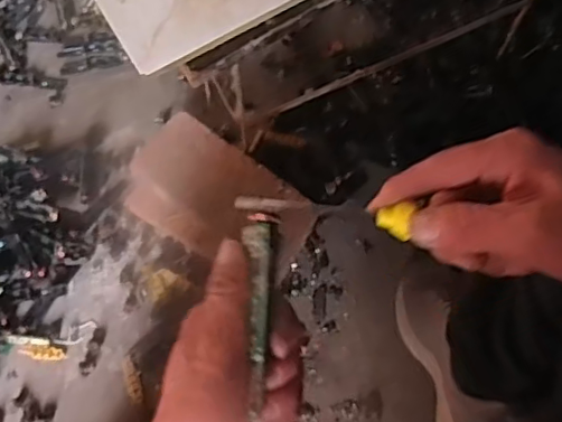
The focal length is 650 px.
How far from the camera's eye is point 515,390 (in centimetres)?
59.1

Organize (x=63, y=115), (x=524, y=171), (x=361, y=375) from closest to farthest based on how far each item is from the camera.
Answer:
1. (x=524, y=171)
2. (x=361, y=375)
3. (x=63, y=115)

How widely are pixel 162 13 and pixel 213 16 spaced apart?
0.115ft

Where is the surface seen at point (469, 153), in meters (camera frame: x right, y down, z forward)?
(0.095, -0.029, 0.327)

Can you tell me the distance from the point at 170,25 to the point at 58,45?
1.857 ft

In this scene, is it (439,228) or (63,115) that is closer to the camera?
(439,228)

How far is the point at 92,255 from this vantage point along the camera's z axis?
835 millimetres

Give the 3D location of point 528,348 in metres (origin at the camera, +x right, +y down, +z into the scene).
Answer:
(0.213, 0.117, 0.570)

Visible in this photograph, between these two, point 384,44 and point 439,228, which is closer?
point 439,228

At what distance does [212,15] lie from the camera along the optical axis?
44.2 centimetres

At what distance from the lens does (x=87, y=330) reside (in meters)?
0.80

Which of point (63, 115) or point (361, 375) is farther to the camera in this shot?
point (63, 115)

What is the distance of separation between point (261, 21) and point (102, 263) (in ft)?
1.59

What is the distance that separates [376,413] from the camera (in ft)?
2.50

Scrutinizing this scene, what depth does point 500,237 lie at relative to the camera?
0.992ft

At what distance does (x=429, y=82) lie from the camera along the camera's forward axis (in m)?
0.87

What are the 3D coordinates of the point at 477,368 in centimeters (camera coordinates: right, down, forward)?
(18.5, 14.7, 62.7)

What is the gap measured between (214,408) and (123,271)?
1.791 ft

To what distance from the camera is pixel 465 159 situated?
328 mm

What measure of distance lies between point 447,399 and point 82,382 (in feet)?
1.37

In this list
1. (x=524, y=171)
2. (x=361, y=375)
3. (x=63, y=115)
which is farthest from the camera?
(x=63, y=115)

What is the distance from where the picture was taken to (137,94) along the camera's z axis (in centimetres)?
91.8

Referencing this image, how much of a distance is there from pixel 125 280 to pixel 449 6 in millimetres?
583
